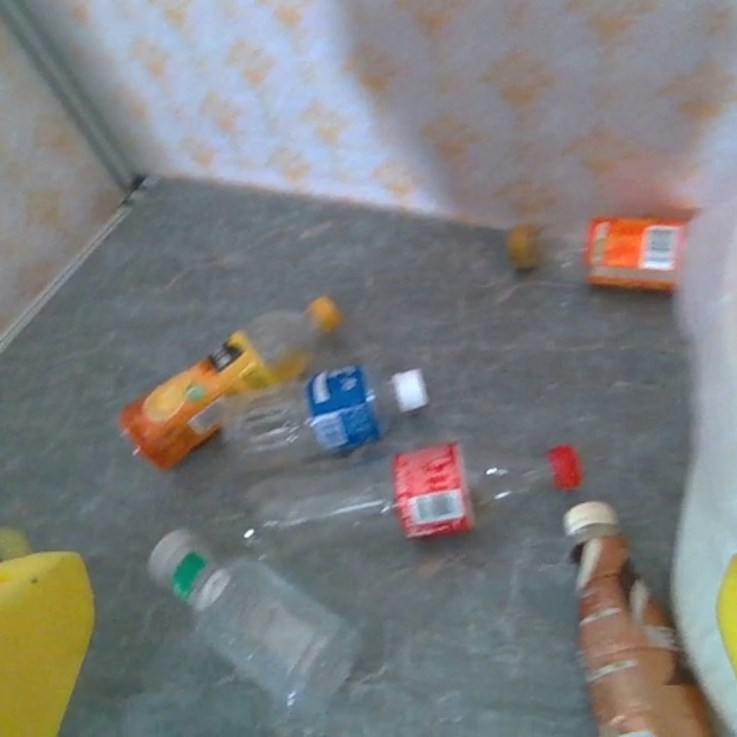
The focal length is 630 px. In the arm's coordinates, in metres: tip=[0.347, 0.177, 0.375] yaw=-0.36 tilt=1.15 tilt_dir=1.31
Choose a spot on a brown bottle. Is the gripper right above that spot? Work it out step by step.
Brown bottle: at (645, 692)
Where the gripper would land: below the image
Error right in the image ≈ 0.067 m
Error up in the image ≈ 0.035 m
Image right, in the arm's axes = (cos(yaw), sin(yaw)) = (cos(-0.36), sin(-0.36)) = (0.936, -0.352)
Image up, in the arm's axes = (-sin(yaw), cos(yaw)) = (0.352, 0.936)
Move = error right × image right + error up × image up = 0.067 × (0.936, -0.352) + 0.035 × (0.352, 0.936) = (0.075, 0.009) m
Goal = tip + move = (0.347, 0.177) + (0.075, 0.009) = (0.422, 0.186) m
Length of the move = √(0.075² + 0.009²) = 0.076 m
Lined up (within 0.02 m)? 0.076 ≥ 0.02, so no
